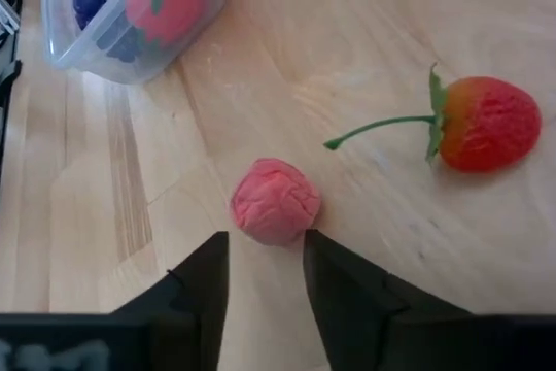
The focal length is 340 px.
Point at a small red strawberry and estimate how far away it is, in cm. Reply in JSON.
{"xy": [484, 122], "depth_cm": 8.3}
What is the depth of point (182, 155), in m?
0.173
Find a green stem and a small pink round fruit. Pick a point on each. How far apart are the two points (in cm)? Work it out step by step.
Green stem: at (333, 143), depth ≈ 12.3 cm
Small pink round fruit: at (276, 199), depth ≈ 10.4 cm
Gap in the image plane ≈ 3.0 cm
Depth gap = 12.3 − 10.4 = 1.9 cm
Distance = √(gap in the image plane² + depth gap²) = √(3.0² + 1.9²) = 3.6 cm
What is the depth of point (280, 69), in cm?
15.1
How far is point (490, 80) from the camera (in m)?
0.086
